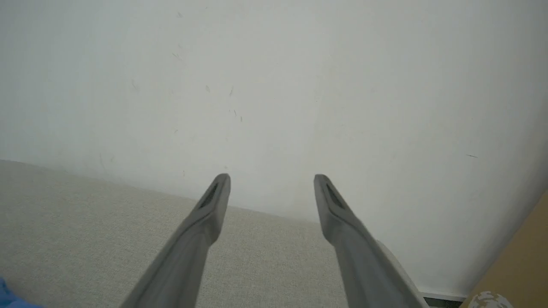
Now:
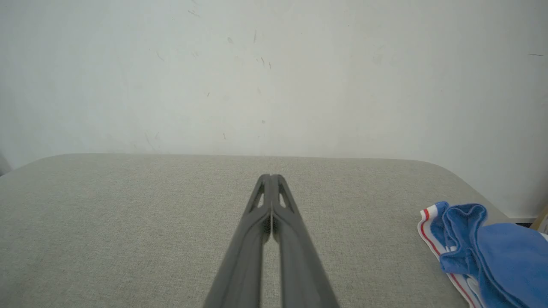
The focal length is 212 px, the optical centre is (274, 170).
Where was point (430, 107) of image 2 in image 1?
[380, 184]
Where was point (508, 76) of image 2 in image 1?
[447, 169]
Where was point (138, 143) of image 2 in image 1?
[90, 162]
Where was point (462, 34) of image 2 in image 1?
[411, 128]
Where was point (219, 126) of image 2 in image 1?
[181, 163]
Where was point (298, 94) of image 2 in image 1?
[264, 149]
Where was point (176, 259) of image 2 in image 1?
out of view
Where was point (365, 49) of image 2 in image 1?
[329, 124]
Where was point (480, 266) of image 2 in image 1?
out of view
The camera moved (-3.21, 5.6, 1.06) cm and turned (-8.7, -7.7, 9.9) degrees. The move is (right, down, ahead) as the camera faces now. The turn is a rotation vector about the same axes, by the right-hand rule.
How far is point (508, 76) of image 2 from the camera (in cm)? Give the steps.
In image 1: (447, 169)
Lens distortion: too large to triangulate
Estimated depth ≈ 48.5 cm
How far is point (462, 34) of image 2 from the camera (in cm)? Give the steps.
In image 1: (411, 128)
Lens distortion: too large to triangulate
Estimated depth ≈ 45.9 cm
